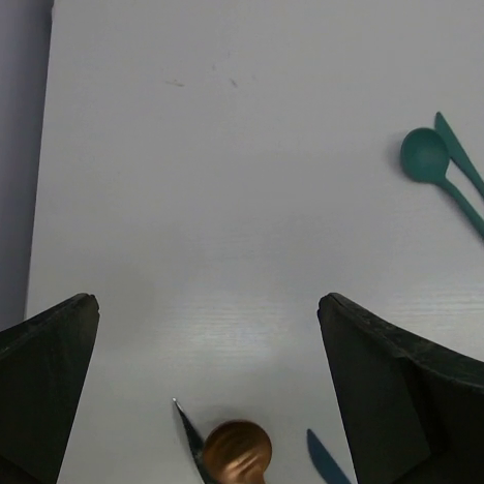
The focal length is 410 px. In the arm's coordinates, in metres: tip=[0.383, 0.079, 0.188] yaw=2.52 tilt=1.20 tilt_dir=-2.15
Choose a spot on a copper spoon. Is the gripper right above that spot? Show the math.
Copper spoon: pixel (238, 452)
Where the gripper would land: (238, 343)
Offset right in the image ≈ 0.000 m
Offset up in the image ≈ -0.075 m
Image right, in the arm's axes = (cos(yaw), sin(yaw)) = (cos(2.52), sin(2.52)) = (-0.813, 0.582)
Image up, in the arm's axes = (-sin(yaw), cos(yaw)) = (-0.582, -0.813)
Move = offset right · image right + offset up · image up = 0.000 · (-0.813, 0.582) + (-0.075) · (-0.582, -0.813) = (0.044, 0.061) m
Target = tip + move = (0.383, 0.079) + (0.044, 0.061) = (0.427, 0.140) m
Distance to move = √(0.044² + 0.061²) = 0.075 m
Lined up (within 0.02 m)? 0.075 ≥ 0.02, so no
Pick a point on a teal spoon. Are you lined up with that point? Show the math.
Teal spoon: pixel (425, 155)
Where the gripper would land: (238, 343)
Offset right in the image ≈ 0.155 m
Offset up in the image ≈ 0.146 m
Image right, in the arm's axes = (cos(yaw), sin(yaw)) = (cos(2.52), sin(2.52)) = (-0.813, 0.582)
Image up, in the arm's axes = (-sin(yaw), cos(yaw)) = (-0.582, -0.813)
Move = offset right · image right + offset up · image up = 0.155 · (-0.813, 0.582) + 0.146 · (-0.582, -0.813) = (-0.211, -0.028) m
Target = tip + move = (0.383, 0.079) + (-0.211, -0.028) = (0.172, 0.051) m
Distance to move = √((-0.211)² + (-0.028)²) = 0.213 m
Lined up (within 0.02 m)? 0.213 ≥ 0.02, so no
